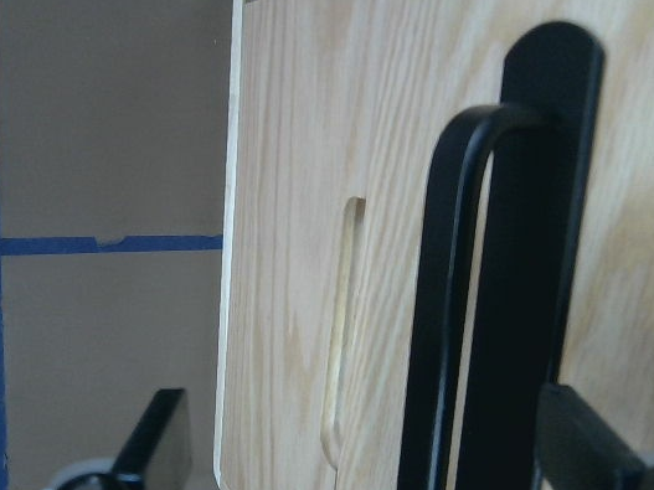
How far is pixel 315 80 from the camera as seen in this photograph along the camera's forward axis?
269 millimetres

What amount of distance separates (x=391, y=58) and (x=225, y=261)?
0.20 m

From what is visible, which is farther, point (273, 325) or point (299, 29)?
point (273, 325)

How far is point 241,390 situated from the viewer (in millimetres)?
361

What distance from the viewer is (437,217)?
0.470 ft

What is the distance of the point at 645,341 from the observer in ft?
0.47

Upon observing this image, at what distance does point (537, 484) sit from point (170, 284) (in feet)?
0.88

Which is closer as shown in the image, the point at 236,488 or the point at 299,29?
the point at 299,29

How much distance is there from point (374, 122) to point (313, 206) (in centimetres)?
5.8

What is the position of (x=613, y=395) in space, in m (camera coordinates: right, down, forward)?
(0.075, 0.039, 0.150)

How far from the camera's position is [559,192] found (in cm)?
15.6

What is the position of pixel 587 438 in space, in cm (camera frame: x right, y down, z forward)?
(5.3, 3.9, 11.7)

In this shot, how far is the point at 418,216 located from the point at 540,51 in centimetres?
6.9

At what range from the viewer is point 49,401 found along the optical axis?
35.0 centimetres

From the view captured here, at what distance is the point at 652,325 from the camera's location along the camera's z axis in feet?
0.47

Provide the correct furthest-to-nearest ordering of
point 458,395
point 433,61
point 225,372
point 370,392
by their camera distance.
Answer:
1. point 225,372
2. point 370,392
3. point 433,61
4. point 458,395

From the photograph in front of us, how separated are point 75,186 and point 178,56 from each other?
0.10m

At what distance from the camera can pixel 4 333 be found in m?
0.33

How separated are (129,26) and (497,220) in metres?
0.25

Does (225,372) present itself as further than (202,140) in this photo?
Yes

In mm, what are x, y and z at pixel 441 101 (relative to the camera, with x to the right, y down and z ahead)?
(39, -49, 198)

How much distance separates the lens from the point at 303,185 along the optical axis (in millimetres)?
282

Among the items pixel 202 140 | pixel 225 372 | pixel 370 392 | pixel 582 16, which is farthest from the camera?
pixel 225 372
